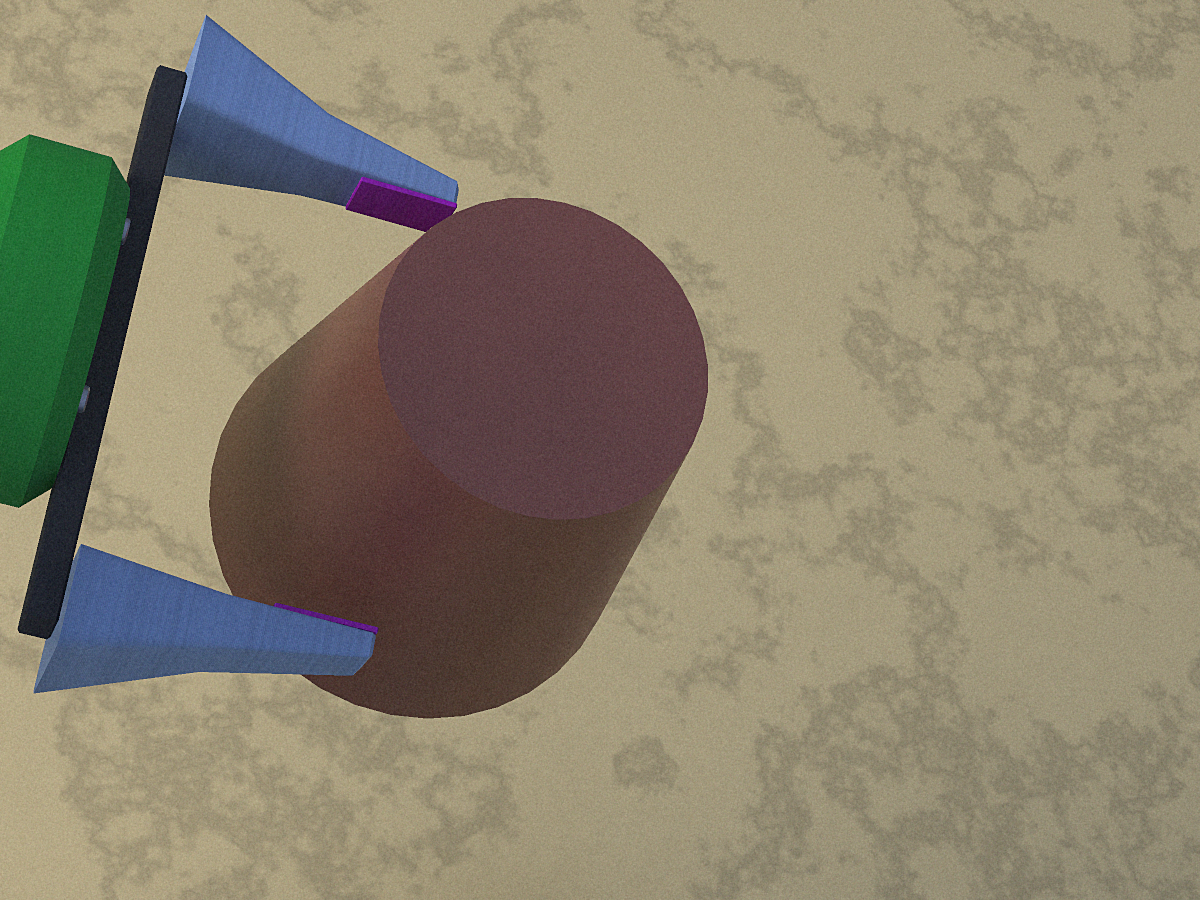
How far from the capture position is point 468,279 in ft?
1.517

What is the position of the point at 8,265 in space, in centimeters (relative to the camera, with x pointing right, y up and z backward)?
(-10.1, 3.2, -44.8)

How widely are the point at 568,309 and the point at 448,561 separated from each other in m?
0.050

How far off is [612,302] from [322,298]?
1.389 feet

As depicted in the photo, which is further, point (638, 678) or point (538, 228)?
point (638, 678)

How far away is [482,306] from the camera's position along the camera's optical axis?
46.2cm

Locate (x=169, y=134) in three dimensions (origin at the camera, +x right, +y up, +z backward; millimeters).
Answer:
(-81, 60, -496)

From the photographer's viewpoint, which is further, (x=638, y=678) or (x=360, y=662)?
(x=638, y=678)

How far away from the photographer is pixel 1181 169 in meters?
1.029

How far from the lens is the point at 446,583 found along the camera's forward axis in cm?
47.5

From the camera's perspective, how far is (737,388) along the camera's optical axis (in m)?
0.913

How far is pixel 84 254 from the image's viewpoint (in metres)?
0.453

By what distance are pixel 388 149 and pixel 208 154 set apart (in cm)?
3.5

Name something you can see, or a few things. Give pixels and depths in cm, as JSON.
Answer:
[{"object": "cup", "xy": [466, 453], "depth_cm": 45.1}]

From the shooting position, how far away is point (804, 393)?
0.920m

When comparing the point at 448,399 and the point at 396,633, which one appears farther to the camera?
the point at 396,633

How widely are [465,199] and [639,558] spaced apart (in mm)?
147

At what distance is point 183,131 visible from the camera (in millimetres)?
499
